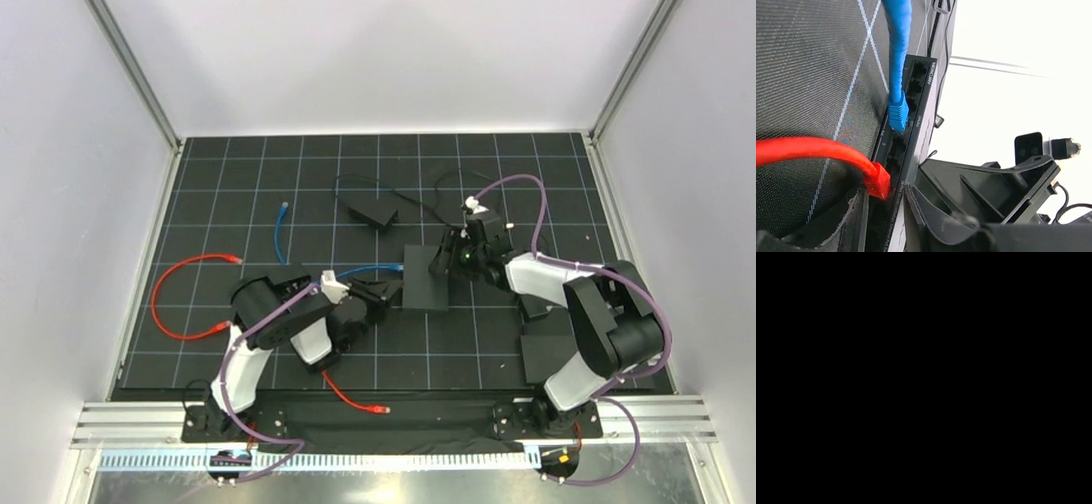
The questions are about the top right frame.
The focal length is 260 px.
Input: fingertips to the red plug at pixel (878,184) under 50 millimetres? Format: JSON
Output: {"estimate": true}
